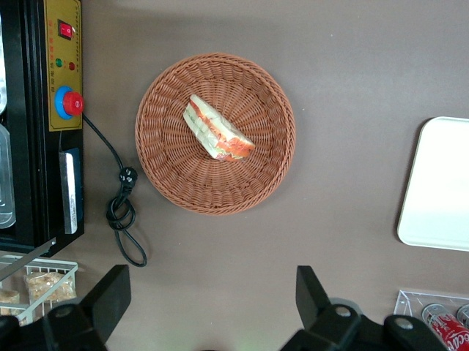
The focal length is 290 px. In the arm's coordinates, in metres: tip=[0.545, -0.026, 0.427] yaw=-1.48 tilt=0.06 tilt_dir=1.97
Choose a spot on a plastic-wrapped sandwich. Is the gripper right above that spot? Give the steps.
Plastic-wrapped sandwich: at (225, 142)
Spot straight below the gripper: (241, 167)
Offset right in the picture: about -0.020 m
Offset up in the picture: about 0.056 m
Picture right, in the arm's axes = (cos(yaw), sin(yaw)) = (cos(-1.48), sin(-1.48)) = (0.091, -0.996)
Picture up, in the arm's axes = (-sin(yaw), cos(yaw)) = (0.996, 0.091)
Move = offset right * picture right + offset up * picture up = -0.020 * (0.091, -0.996) + 0.056 * (0.996, 0.091) = (0.054, 0.025) m
Goal = tip + move = (0.545, -0.026) + (0.054, 0.025) = (0.599, -0.001) m
Distance to move = sqrt(0.054^2 + 0.025^2) = 0.060 m
Lined up (within 0.02 m)? 0.060 >= 0.02, so no
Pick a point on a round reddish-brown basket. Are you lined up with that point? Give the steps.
Round reddish-brown basket: at (202, 184)
Spot straight below the gripper: (241, 167)
Offset right in the picture: about -0.078 m
Offset up in the picture: about -0.035 m
Picture right, in the arm's axes = (cos(yaw), sin(yaw)) = (cos(-1.48), sin(-1.48)) = (0.091, -0.996)
Picture up, in the arm's axes = (-sin(yaw), cos(yaw)) = (0.996, 0.091)
Move = offset right * picture right + offset up * picture up = -0.078 * (0.091, -0.996) + (-0.035) * (0.996, 0.091) = (-0.042, 0.075) m
Goal = tip + move = (0.545, -0.026) + (-0.042, 0.075) = (0.503, 0.049) m
Distance to move = sqrt((-0.042)^2 + 0.075^2) = 0.086 m
Lined up (within 0.02 m)? 0.086 >= 0.02, so no
